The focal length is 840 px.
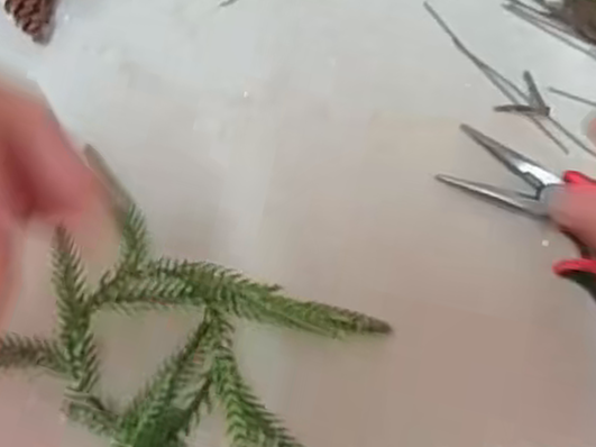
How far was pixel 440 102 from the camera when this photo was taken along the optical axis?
0.36 meters

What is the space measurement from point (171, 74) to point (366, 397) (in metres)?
0.15

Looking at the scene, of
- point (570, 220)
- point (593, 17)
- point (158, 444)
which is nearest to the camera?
point (158, 444)

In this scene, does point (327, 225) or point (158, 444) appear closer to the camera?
point (158, 444)

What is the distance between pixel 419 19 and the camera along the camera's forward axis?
1.239 ft

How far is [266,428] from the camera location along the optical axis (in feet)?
1.04

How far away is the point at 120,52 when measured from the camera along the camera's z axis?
359mm

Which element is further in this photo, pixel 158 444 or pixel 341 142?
pixel 341 142

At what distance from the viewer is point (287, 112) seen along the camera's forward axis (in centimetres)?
36.2

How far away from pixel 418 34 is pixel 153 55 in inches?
4.65

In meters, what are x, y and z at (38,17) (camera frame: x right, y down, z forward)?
(-0.113, -0.089, 0.349)

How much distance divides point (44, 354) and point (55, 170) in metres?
0.20

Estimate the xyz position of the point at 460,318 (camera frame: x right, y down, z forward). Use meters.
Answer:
(0.061, 0.035, 0.340)

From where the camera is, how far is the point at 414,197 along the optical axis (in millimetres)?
353

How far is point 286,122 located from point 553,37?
4.88 inches

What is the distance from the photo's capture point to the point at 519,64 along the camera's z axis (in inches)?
14.70

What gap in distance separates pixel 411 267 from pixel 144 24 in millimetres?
155

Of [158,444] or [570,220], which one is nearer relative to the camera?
[158,444]

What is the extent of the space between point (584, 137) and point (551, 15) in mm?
59

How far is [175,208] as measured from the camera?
34.3 centimetres

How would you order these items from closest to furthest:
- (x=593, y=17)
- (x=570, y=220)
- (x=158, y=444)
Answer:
(x=158, y=444) < (x=570, y=220) < (x=593, y=17)

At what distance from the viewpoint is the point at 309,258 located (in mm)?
342

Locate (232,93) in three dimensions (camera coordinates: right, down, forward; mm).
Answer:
(-28, -56, 362)
